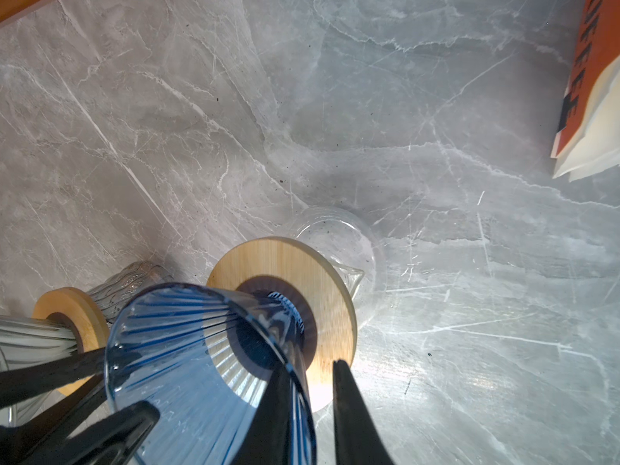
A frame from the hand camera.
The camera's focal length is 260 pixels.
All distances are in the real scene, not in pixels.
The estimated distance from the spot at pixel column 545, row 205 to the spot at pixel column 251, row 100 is twenty-eight centimetres.
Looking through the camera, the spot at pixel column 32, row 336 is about twenty-two centimetres away.
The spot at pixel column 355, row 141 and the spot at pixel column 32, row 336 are thirty-one centimetres apart.
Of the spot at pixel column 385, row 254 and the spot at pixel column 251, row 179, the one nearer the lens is the spot at pixel column 385, row 254.
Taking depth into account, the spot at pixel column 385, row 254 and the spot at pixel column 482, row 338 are eleven centimetres apart.
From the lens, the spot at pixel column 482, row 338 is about twenty-two centimetres away.
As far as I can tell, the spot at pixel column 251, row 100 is twenty-eight centimetres from the camera.
